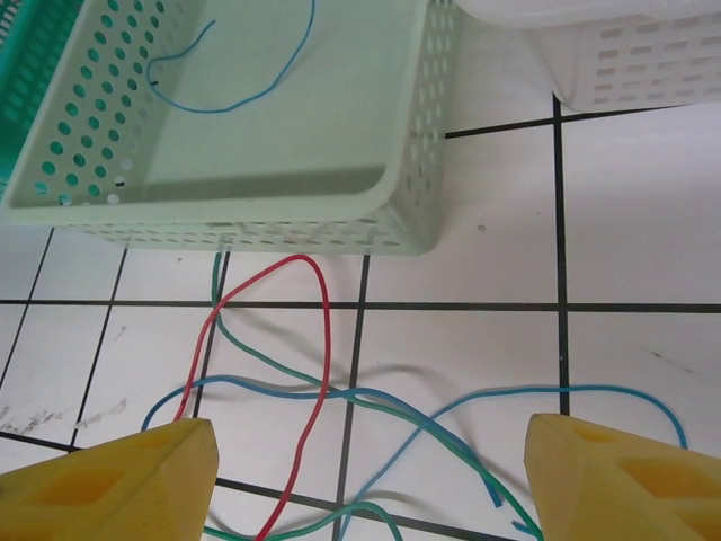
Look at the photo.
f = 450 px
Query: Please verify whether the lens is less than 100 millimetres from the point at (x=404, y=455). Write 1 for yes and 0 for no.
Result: 0
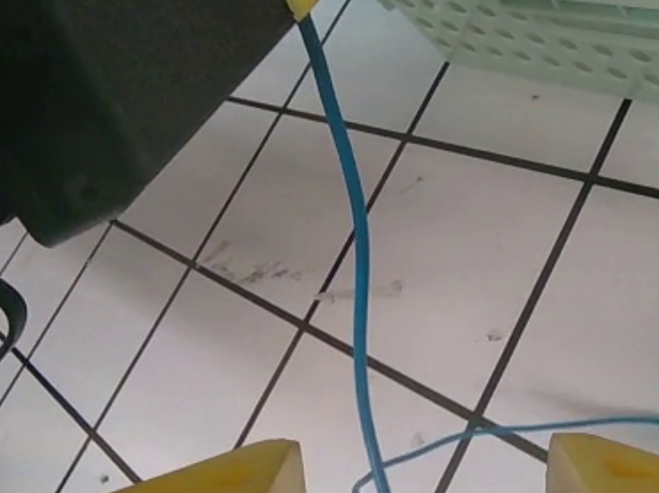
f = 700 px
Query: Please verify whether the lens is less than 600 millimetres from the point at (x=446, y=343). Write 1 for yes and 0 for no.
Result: 1
